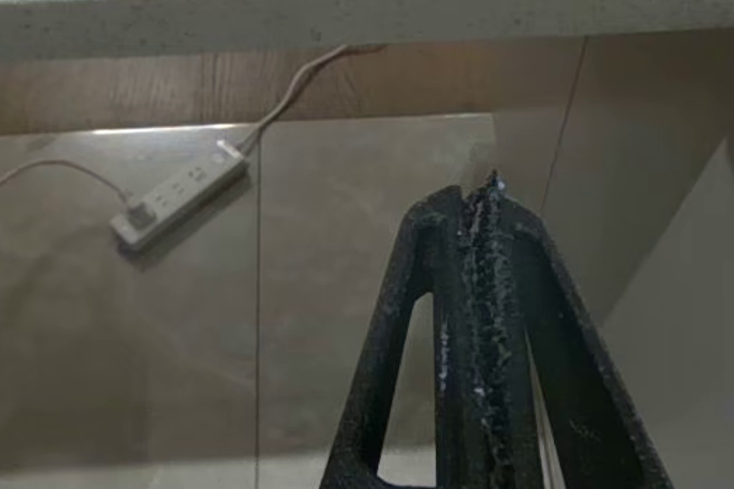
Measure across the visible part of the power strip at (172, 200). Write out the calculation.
True size ≈ 21.3 cm
Endpoints: (119, 240), (238, 151)
Apparent size = √((238 - 119)² + (240 - 151)²) = 149 px
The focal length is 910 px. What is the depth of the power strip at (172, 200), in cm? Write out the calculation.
Distance from the camera = focal length × true size / apparent size = 910 × 21.3 / 149 = 130.1 cm
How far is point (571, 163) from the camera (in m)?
0.818
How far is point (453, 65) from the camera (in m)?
1.474
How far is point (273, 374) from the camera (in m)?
1.185
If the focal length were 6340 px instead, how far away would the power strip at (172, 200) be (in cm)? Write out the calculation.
Distance from the camera = focal length × true size / apparent size = 6340 × 21.3 / 149 = 906.3 cm
